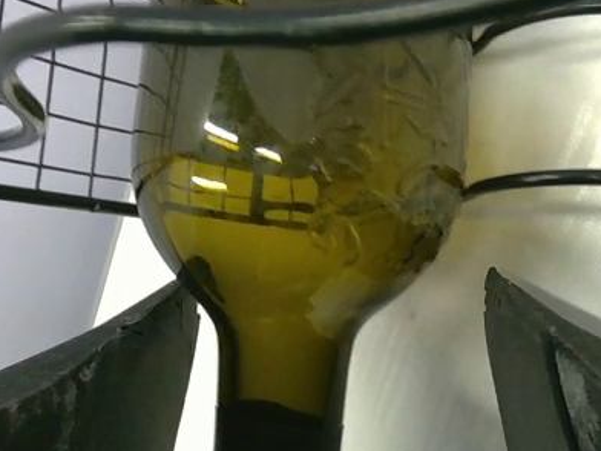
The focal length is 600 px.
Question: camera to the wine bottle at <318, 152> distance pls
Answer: 108mm.

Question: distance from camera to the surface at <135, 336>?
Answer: 114mm.

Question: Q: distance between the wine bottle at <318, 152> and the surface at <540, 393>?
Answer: 58mm.

